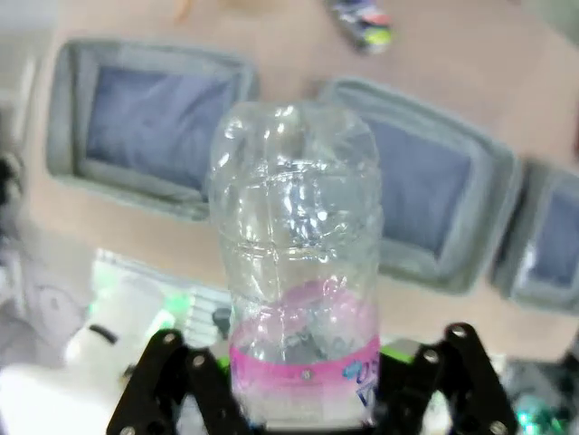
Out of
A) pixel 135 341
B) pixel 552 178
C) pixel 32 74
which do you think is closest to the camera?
pixel 552 178

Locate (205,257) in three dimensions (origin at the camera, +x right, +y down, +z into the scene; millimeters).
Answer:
(-129, 51, 504)

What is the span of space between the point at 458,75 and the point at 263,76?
286 millimetres

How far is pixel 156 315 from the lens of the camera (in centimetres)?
63.9

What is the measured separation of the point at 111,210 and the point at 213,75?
26.8 centimetres

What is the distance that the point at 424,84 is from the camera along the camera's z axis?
1.383 feet

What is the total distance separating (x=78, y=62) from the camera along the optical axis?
1.269 feet

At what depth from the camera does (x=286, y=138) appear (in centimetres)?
9.7

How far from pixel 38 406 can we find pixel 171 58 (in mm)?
518

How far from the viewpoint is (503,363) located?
162.6cm

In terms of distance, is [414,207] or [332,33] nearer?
[332,33]

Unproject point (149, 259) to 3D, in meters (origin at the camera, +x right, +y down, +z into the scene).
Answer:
(-0.227, 0.056, 0.508)

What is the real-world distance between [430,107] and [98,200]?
0.51 metres

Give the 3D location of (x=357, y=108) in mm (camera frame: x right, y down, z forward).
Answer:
(93, -159, 429)

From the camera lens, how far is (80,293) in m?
1.55

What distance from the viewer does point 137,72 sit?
421mm

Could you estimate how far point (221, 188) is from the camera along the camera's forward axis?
10.2cm

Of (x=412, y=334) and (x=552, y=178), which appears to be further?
(x=412, y=334)

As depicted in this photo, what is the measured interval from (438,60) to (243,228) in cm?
45.5

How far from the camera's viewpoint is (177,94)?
16.95 inches

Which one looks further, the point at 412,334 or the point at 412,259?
the point at 412,334

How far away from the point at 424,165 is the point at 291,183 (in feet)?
1.35

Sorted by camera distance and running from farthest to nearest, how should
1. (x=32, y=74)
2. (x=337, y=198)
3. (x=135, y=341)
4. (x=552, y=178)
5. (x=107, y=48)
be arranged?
(x=32, y=74)
(x=135, y=341)
(x=107, y=48)
(x=552, y=178)
(x=337, y=198)
